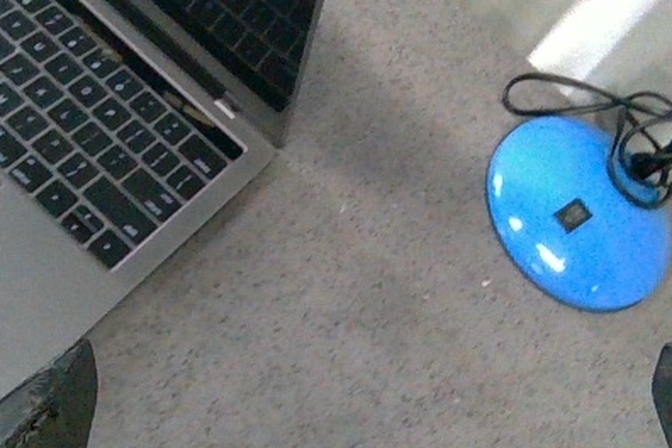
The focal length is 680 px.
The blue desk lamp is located 363 mm from the end effector's fingertips.
